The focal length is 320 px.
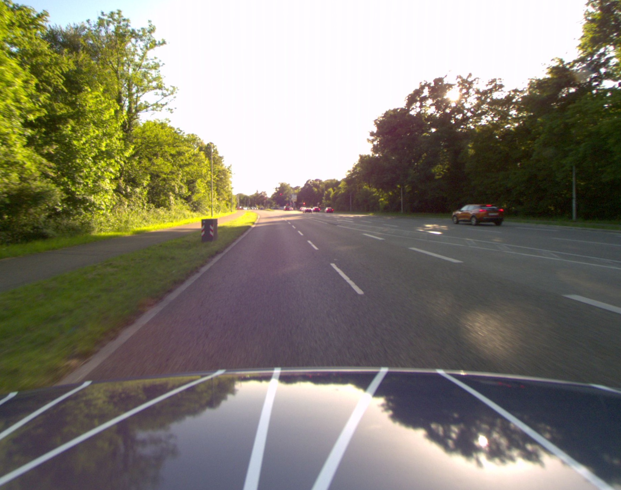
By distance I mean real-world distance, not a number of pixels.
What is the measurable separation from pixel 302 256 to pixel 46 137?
509 inches

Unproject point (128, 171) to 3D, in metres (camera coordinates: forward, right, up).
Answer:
(20.73, -12.97, 5.15)

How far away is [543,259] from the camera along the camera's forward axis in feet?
32.8

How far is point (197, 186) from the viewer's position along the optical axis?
37.8 metres

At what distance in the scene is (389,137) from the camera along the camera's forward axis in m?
43.4

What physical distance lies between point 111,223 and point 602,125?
2809cm

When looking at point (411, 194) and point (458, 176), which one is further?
point (411, 194)

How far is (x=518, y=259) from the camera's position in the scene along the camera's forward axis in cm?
995

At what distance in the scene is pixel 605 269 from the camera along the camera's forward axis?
8.61m

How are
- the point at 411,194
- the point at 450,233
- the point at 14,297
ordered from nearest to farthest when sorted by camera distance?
the point at 14,297 < the point at 450,233 < the point at 411,194

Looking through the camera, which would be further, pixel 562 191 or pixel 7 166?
pixel 562 191

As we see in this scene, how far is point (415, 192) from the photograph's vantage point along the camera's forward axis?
57.5 meters

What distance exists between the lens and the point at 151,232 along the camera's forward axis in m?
18.5

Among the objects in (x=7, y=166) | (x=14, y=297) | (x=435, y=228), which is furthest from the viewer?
(x=435, y=228)

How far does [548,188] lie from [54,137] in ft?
112

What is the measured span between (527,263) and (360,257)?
175 inches

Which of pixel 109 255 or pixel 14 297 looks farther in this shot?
pixel 109 255

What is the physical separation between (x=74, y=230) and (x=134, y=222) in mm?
5314

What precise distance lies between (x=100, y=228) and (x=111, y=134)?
5.17 m

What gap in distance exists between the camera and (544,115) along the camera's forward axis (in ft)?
80.4

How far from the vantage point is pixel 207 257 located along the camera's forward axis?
10.1 metres

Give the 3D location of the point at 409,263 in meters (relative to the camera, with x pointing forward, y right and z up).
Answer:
(9.49, 2.73, -0.46)

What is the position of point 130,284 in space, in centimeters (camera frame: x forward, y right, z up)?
(694, -414, -89)
